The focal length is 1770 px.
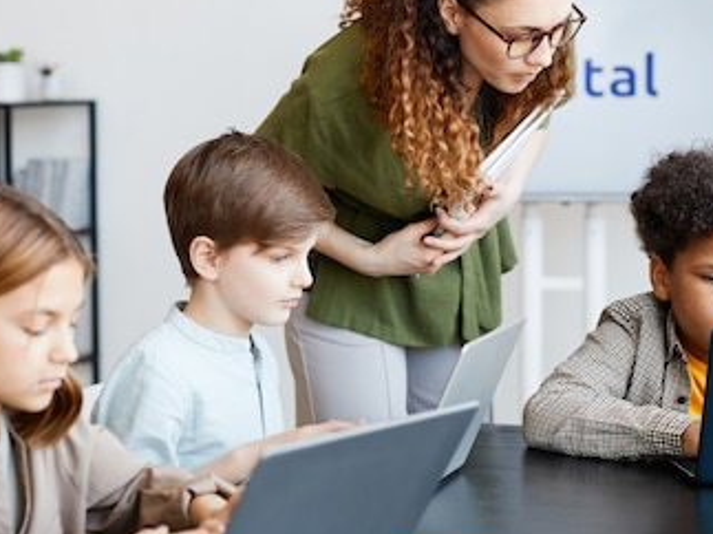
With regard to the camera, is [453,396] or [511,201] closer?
[453,396]

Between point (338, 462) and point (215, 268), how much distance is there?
75 cm

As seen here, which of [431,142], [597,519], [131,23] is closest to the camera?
[597,519]

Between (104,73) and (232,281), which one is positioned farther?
(104,73)

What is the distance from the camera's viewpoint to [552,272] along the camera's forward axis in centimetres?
454

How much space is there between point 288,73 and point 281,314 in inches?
105

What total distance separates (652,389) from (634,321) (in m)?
0.10

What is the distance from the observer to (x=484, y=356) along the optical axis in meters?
2.07

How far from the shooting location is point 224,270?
86.7 inches

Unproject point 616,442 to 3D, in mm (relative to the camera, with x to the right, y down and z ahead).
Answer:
(324, 218, 2212)

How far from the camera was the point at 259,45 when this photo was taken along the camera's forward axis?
4.81 m

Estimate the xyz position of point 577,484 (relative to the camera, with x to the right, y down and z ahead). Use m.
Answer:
(0.26, 0.26, 2.09)

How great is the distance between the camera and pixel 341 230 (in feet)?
8.54

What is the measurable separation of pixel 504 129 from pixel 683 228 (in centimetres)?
33

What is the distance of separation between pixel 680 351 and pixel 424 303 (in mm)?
406

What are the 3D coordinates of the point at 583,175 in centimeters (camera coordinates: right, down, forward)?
(53, -21, 411)

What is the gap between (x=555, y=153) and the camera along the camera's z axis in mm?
4127

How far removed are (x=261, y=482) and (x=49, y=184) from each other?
3780 millimetres

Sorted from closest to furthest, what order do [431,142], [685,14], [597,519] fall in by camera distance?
[597,519] → [431,142] → [685,14]

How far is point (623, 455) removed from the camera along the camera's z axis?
221 cm

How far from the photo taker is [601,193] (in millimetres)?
4108

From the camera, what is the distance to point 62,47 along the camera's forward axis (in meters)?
5.12

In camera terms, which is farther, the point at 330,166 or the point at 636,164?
the point at 636,164
